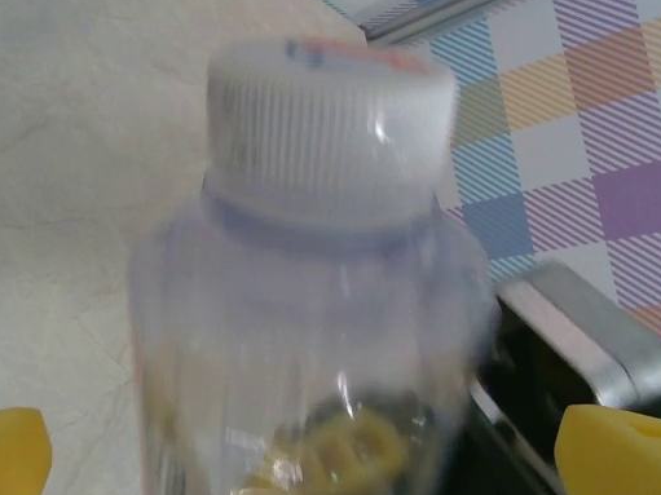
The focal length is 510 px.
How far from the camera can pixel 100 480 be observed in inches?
11.75

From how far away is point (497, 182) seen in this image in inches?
29.51

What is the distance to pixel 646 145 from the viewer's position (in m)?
0.657

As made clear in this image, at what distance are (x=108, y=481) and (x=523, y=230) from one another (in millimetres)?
614

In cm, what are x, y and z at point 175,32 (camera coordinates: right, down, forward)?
(-13.2, -18.3, 42.2)

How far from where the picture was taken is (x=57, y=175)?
0.309m

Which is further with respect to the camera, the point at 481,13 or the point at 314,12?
the point at 481,13

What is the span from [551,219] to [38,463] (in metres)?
0.723

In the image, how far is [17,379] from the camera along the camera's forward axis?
26.8 centimetres

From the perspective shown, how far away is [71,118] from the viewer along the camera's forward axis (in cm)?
32.4

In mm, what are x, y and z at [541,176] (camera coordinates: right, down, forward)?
(291, -99, 719)

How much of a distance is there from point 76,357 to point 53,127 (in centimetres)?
14.7

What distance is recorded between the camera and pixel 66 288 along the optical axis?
30.2 cm

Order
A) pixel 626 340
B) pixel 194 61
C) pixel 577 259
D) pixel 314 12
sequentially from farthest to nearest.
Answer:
pixel 577 259 → pixel 314 12 → pixel 194 61 → pixel 626 340

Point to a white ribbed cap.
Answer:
(329, 135)

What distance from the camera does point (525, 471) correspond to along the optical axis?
146 mm

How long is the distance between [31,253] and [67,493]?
14.0cm

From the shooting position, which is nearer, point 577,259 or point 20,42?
point 20,42
